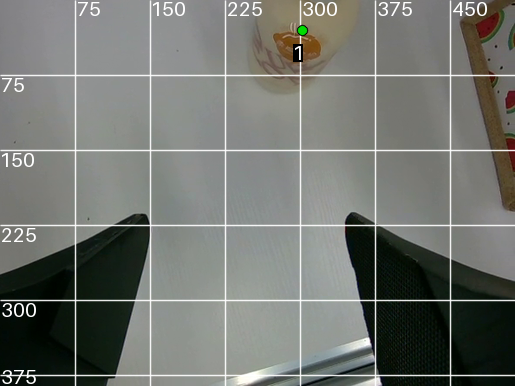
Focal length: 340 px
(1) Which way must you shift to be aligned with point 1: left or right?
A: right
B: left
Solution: A
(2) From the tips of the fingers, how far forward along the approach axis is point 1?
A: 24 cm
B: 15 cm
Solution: B
